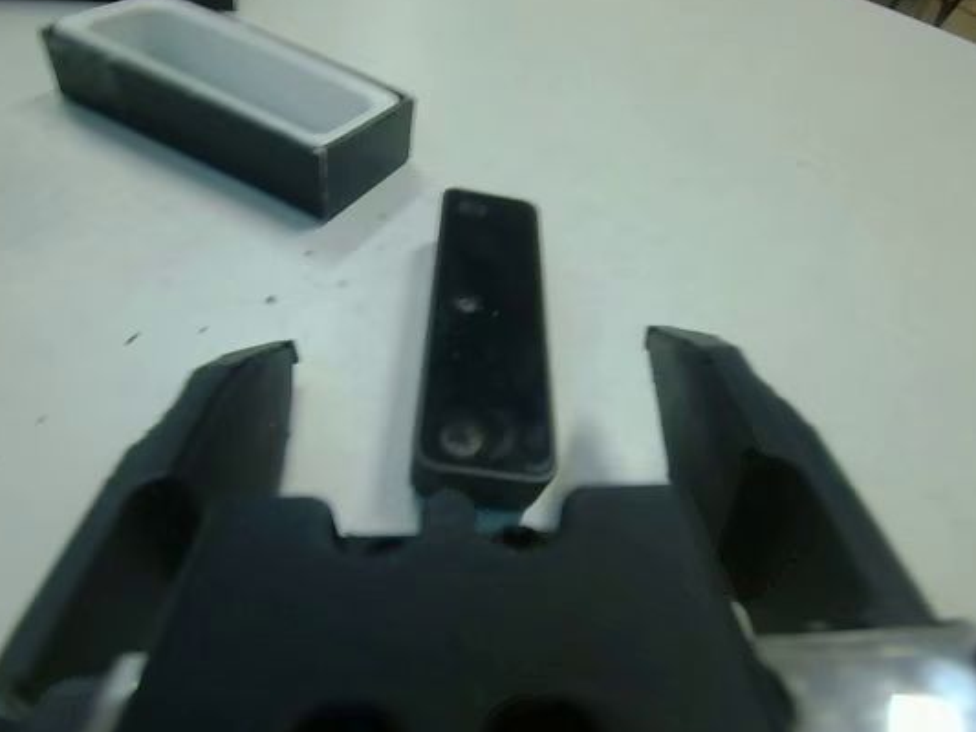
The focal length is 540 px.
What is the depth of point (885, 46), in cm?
38.3
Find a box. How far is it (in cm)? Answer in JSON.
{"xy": [312, 147], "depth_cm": 14.0}
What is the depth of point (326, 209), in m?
0.152
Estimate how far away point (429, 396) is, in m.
0.104
